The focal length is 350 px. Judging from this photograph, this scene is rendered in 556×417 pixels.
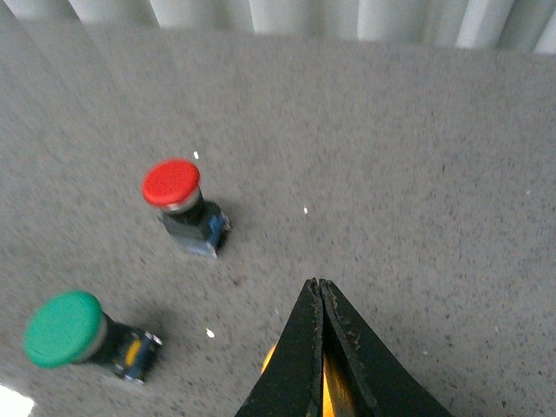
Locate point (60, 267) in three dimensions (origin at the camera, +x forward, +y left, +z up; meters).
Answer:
(0.291, 0.185, -0.046)

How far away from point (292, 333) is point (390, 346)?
0.574 ft

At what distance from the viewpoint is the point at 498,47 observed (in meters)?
0.407

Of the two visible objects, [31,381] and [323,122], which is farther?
[323,122]

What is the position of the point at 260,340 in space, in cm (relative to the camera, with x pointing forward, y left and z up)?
(23.6, 1.2, -8.7)

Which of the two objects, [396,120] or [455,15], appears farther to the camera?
[455,15]

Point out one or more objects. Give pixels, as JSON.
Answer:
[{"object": "yellow button", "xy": [270, 358]}]

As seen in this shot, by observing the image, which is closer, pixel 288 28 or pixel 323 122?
pixel 323 122

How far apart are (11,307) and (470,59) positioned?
50.7cm

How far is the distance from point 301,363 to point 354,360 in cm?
1.0

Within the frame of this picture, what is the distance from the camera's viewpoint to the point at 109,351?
192 mm

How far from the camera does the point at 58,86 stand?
46.7 centimetres

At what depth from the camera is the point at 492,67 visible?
370 mm

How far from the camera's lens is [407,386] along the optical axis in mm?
61

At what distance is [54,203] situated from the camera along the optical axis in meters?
0.336

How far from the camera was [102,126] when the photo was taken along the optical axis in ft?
1.310

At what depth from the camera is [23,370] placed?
245 millimetres

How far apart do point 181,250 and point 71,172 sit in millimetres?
171
